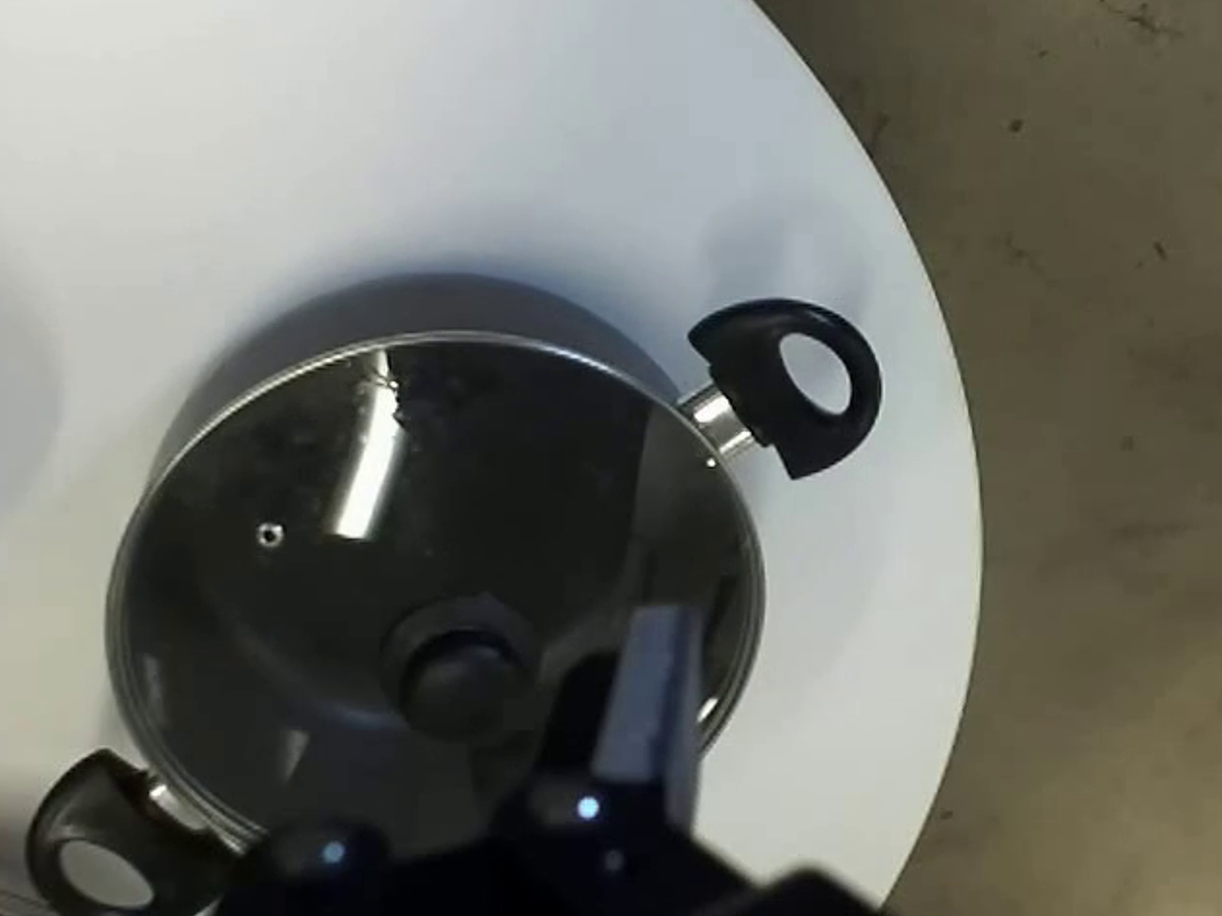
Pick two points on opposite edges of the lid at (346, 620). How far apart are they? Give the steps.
Actual span ≈ 23.9 cm
Edge pixels: (131, 716), (715, 457)
Apparent span = √((715 - 131)² + (716 - 457)²) = 639 px
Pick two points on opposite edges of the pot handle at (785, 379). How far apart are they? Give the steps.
Actual span ≈ 5.7 cm
Edge pixels: (736, 415), (856, 329)
Apparent span = √((856 - 736)² + (415 - 329)²) = 148 px
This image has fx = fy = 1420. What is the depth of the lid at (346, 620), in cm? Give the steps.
Depth = focal length × actual span / apparent span = 1420 × 23.9 / 639 = 53.1 cm
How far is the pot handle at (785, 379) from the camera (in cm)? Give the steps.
Depth = focal length × actual span / apparent span = 1420 × 5.7 / 148 = 54.7 cm
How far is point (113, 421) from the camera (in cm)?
58.6
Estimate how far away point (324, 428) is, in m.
0.499
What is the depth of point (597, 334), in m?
0.571
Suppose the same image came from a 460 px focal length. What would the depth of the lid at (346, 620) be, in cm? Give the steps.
Depth = focal length × actual span / apparent span = 460 × 23.9 / 639 = 17.2 cm
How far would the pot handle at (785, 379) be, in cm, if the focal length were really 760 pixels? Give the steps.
Depth = focal length × actual span / apparent span = 760 × 5.7 / 148 = 29.3 cm
